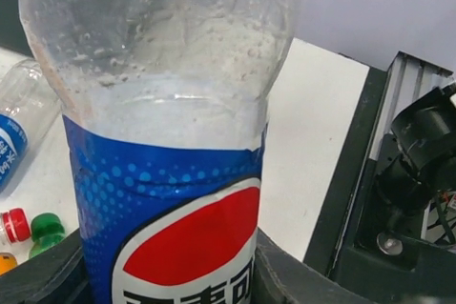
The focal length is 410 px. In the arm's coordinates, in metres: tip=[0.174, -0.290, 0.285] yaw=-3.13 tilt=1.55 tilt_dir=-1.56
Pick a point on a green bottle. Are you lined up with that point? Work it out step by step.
Green bottle: pixel (45, 226)
Spot straight below the gripper: (176, 221)
Offset right in the picture: about -0.110 m
Offset up in the picture: about 0.129 m
Picture right, in the arm's axes = (cos(yaw), sin(yaw)) = (cos(-3.13), sin(-3.13)) = (-1.000, -0.012)
Picture up, in the arm's axes = (-sin(yaw), cos(yaw)) = (0.012, -1.000)
Move = offset right * picture right + offset up * picture up = -0.110 * (-1.000, -0.012) + 0.129 * (0.012, -1.000) = (0.112, -0.128) m
New position = tip + move = (0.174, -0.290) + (0.112, -0.128) = (0.286, -0.418) m
Length of the move = sqrt(0.112^2 + (-0.128)^2) = 0.170 m
Lined up (within 0.02 m)? 0.170 >= 0.02, so no
